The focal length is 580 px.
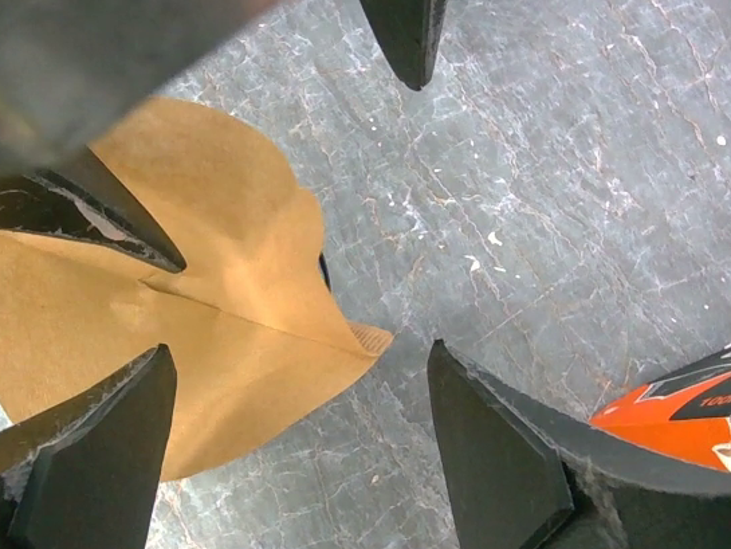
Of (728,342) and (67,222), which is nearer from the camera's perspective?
(67,222)

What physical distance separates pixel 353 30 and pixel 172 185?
0.334 meters

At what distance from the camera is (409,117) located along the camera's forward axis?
44.0cm

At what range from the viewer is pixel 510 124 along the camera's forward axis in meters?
0.450

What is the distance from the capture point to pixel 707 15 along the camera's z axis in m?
0.508

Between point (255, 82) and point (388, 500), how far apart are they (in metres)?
0.307

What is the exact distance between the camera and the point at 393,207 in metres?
0.416

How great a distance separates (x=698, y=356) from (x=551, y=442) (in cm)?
38.6

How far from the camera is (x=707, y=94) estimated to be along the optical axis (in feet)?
1.586

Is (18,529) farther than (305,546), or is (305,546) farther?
(305,546)

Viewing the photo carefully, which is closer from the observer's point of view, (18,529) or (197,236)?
(18,529)

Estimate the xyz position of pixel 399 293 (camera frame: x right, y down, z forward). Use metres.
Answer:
(0.021, 0.013, 0.398)

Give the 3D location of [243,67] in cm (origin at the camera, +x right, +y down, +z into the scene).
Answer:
(-9.3, -15.5, 43.3)

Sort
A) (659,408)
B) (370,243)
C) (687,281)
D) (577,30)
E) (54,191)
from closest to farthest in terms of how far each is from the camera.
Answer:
(54,191)
(659,408)
(370,243)
(687,281)
(577,30)

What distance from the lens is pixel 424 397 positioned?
379 millimetres

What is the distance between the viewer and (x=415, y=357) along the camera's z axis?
38.6 centimetres

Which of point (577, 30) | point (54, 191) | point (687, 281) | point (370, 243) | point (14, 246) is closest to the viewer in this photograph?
point (54, 191)

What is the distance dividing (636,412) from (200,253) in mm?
276

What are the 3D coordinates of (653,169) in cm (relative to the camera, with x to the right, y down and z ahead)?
(21.3, -7.7, 45.6)

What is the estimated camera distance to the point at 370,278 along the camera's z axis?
1.305 feet

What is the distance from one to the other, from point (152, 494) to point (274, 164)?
0.094m

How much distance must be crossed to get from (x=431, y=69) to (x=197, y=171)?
74 millimetres

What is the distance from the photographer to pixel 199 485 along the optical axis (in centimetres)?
34.2
